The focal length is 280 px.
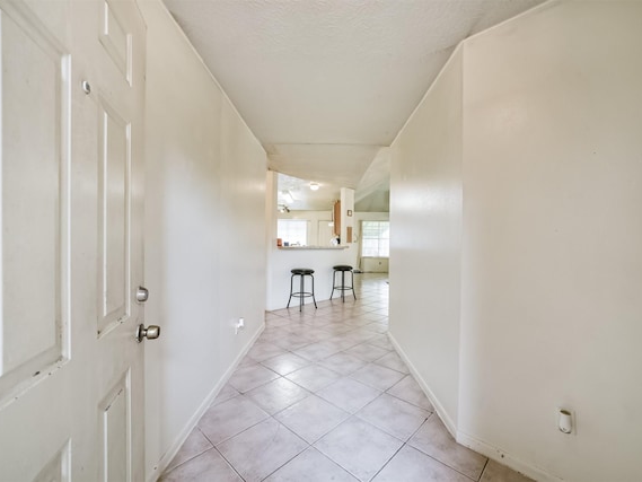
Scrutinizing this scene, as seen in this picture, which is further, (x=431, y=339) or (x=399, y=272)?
(x=399, y=272)

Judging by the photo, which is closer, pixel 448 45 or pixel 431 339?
pixel 448 45

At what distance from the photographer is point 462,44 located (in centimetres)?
162

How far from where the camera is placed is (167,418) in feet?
4.88

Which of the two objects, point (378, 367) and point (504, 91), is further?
point (378, 367)

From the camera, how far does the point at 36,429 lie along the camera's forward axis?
1.60ft

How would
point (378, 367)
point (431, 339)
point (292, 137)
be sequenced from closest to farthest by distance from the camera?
point (431, 339) → point (378, 367) → point (292, 137)

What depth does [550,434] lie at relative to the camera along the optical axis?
133cm

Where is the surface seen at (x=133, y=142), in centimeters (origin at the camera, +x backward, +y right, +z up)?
(-91, -60, 32)

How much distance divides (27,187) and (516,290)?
5.98 ft

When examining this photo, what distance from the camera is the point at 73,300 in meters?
0.60

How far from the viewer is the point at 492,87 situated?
4.95ft

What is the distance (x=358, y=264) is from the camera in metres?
10.7

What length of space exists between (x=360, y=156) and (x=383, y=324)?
2.47m

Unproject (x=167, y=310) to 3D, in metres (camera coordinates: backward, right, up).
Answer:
(-1.47, -0.80, -0.37)

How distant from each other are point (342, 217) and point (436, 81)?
14.4ft

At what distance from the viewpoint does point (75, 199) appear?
0.60 meters

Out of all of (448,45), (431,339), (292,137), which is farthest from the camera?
(292,137)

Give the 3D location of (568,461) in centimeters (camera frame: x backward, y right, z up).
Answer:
(-128, 117, -104)

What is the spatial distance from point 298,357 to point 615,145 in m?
2.77

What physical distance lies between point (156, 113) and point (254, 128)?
1746 mm

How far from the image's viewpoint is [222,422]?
183 centimetres

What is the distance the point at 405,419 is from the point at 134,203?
201cm
